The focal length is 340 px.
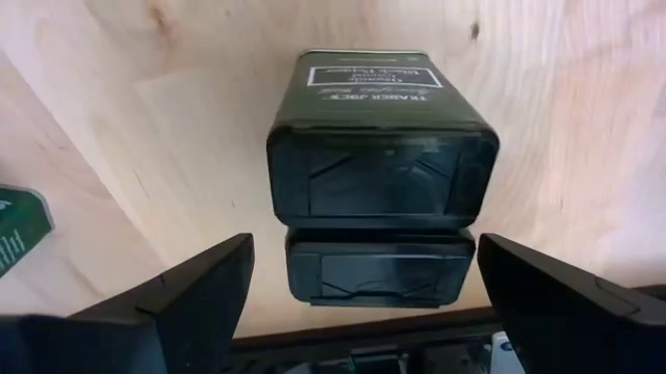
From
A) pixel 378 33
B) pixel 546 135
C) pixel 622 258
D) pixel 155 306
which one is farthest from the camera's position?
pixel 622 258

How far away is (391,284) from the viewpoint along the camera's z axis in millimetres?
104

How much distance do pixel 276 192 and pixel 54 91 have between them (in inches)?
5.55

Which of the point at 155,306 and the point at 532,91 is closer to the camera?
the point at 155,306

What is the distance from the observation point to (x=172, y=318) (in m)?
0.063

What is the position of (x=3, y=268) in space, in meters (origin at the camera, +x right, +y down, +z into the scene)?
(-0.171, 0.041, 0.173)

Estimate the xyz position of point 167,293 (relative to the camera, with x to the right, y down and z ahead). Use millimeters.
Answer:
(-33, 21, 66)

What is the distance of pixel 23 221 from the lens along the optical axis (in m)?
0.182

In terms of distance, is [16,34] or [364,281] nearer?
[364,281]

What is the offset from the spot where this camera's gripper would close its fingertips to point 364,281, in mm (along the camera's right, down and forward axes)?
(-1, 10, -6)

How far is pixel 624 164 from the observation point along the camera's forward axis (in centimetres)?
17.5

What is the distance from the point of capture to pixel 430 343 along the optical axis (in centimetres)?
23.1

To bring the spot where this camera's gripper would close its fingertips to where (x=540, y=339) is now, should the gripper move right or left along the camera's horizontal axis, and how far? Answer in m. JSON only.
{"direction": "right", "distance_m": 0.038}

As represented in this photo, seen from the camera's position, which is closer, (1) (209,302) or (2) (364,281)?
(1) (209,302)

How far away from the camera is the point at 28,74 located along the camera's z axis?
15.0cm

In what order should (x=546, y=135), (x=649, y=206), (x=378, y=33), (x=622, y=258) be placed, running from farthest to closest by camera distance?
1. (x=622, y=258)
2. (x=649, y=206)
3. (x=546, y=135)
4. (x=378, y=33)

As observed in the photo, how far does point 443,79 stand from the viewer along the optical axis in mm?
111

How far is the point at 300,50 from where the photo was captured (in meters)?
0.144

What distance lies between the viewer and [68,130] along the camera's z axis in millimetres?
166

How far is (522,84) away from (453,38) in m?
0.040

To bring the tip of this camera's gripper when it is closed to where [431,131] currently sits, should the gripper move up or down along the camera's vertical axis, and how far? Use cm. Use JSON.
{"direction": "up", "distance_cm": 3.2}

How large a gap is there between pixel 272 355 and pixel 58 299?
0.161 meters

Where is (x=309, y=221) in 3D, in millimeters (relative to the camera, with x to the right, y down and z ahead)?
(-7, 9, 92)

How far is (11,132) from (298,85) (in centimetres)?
16.2

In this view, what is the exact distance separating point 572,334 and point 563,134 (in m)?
0.129

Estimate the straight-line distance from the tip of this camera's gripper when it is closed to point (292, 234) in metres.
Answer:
0.026
